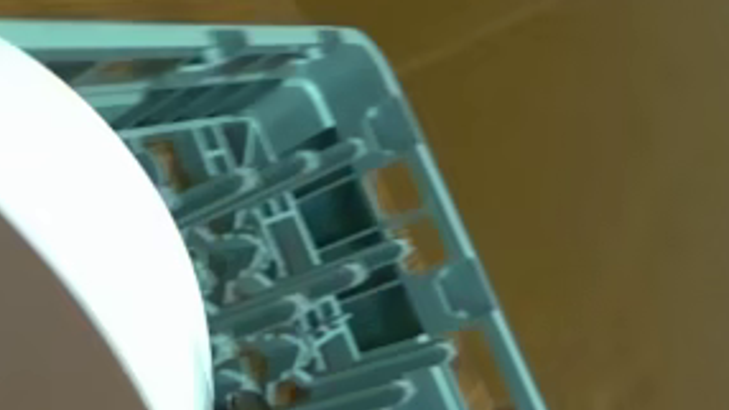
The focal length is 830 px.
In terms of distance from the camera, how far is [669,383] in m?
0.598

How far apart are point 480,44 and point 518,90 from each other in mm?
42

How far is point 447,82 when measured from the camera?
2.016ft

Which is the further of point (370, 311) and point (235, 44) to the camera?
point (370, 311)

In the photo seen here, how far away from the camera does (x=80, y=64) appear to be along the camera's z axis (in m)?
0.277

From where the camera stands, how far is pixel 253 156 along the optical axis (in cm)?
45.0

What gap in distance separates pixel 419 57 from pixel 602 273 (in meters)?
0.194

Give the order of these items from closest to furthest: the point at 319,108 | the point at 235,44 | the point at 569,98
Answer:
the point at 235,44 < the point at 319,108 < the point at 569,98

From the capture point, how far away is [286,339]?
1.340 ft

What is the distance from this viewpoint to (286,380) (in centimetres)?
41.7

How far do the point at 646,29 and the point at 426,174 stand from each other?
20.7 centimetres

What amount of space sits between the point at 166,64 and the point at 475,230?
35.1cm

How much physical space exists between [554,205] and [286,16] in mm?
235

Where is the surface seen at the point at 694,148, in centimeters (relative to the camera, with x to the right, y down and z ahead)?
(20.3, -3.7, 56.4)

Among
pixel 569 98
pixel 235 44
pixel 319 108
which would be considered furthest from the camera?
pixel 569 98

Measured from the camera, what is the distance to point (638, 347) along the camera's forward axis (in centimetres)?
60.2

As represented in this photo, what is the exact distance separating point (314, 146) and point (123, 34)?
181mm

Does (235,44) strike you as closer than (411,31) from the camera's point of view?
Yes

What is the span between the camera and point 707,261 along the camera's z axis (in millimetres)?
575

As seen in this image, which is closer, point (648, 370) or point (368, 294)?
point (368, 294)

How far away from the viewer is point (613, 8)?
22.19 inches

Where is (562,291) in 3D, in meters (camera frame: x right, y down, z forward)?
(0.132, 0.058, 0.614)

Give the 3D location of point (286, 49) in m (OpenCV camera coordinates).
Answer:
(-0.037, -0.073, 0.386)
